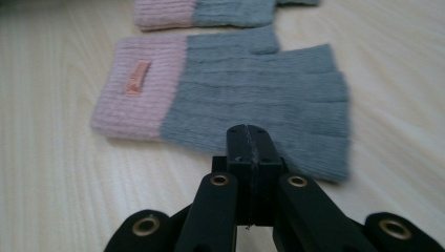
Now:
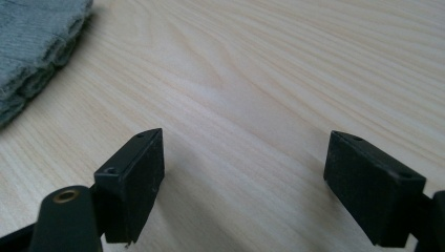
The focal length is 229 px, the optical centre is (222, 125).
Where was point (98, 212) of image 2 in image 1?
on the gripper
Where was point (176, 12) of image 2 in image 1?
[363, 31]
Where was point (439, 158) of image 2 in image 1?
out of view
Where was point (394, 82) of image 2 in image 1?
out of view
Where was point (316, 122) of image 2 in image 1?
out of view
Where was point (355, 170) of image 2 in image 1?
on the gripper
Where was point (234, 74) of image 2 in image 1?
[434, 110]
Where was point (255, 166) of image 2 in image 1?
out of view
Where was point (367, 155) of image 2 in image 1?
on the gripper
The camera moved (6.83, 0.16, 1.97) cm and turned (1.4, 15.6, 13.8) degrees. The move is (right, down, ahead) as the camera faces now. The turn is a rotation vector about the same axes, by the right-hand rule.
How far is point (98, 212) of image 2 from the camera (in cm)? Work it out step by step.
Same point in image 1: it moves with the camera, so can't triangulate
Depth by eye ≈ 6.2 cm
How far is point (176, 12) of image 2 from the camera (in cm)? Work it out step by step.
Same point in image 1: (363, 31)
Lens distortion: small
With the camera's turn undone = (363, 31) rotated by (-1.4, -15.6, -13.8) degrees = (266, 26)
Shift in x = 266 - 176 = 90 px
Pixels from centre = 266 - 222 = 44 px
Depth = (focal length × move right - pixels from centre × move ahead) / shift = (229 × 6.83 - 44 × 1.97) / 90 = (1564.07 - 86.68) / 90 = 1477.39 / 90 = 16.4 cm
